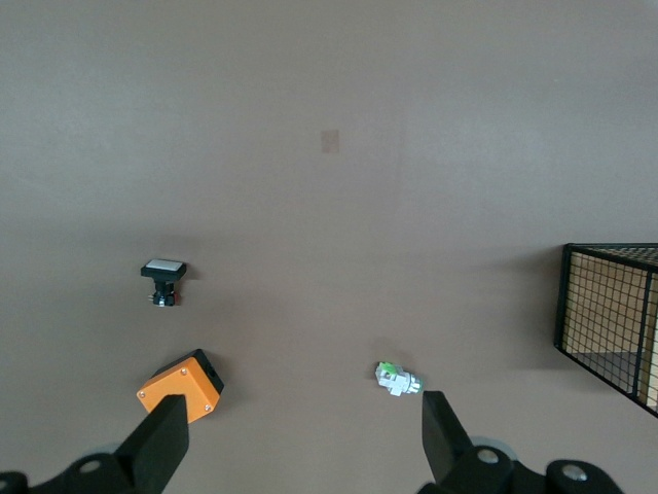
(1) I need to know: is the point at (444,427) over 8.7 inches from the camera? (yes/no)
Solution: No
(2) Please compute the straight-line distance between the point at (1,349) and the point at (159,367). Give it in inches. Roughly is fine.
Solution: I'd say 9 inches.
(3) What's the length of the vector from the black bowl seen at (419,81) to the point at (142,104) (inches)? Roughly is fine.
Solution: This image doesn't seem to have a black bowl in it.
